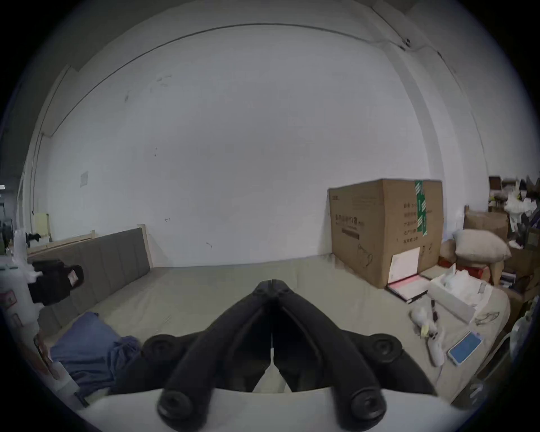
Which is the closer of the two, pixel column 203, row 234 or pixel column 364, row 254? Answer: pixel column 364, row 254
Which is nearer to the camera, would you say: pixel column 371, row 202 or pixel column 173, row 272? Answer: pixel column 371, row 202
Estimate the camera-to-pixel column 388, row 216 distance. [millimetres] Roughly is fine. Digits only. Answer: 545
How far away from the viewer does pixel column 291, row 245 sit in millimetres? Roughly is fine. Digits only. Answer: 1155
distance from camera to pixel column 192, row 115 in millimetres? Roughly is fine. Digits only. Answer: 1041
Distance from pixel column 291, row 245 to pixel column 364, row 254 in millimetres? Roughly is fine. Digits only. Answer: 545
